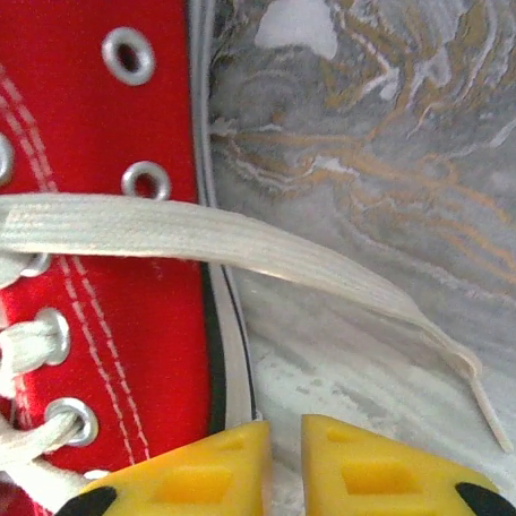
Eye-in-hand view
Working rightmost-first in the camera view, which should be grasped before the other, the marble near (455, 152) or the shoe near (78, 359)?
the marble
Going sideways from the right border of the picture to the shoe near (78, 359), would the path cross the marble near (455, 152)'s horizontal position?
yes
